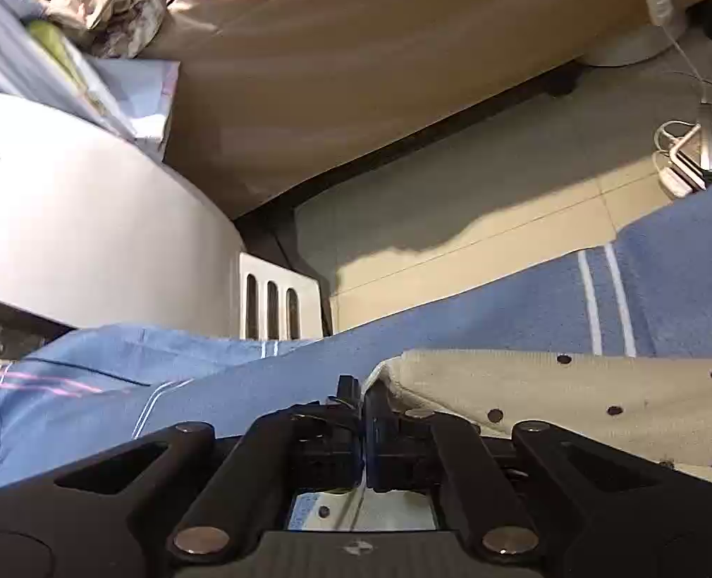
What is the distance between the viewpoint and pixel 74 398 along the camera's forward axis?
421 mm

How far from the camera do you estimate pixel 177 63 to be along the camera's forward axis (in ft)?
2.555

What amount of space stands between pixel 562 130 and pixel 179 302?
0.730 metres

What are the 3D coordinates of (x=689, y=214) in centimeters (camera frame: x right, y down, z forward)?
(14.6, -3.1, 19.6)

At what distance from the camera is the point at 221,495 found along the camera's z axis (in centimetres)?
6.8

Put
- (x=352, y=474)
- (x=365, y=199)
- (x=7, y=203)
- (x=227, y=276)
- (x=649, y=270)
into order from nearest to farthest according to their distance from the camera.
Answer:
1. (x=352, y=474)
2. (x=649, y=270)
3. (x=7, y=203)
4. (x=227, y=276)
5. (x=365, y=199)

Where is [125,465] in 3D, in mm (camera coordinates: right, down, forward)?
(-38, 29, 77)

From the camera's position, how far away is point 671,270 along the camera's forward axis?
0.190m

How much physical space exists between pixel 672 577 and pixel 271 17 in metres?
0.821

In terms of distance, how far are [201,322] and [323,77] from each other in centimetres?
44.4

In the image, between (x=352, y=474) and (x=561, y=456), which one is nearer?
(x=561, y=456)

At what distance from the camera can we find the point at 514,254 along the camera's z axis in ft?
2.852

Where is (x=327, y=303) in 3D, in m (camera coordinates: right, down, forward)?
(-0.058, 0.029, 1.067)

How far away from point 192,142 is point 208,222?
18.1 centimetres

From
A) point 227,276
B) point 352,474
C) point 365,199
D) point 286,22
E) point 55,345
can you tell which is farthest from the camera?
point 365,199

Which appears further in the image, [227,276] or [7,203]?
[227,276]

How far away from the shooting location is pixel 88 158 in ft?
2.337

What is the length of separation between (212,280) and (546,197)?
23.14 inches

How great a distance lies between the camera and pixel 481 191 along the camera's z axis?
3.107 feet

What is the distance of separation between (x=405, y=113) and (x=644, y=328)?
776 mm

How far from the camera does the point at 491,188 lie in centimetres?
93.5

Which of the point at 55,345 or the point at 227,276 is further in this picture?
the point at 227,276

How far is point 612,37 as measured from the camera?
2.461ft
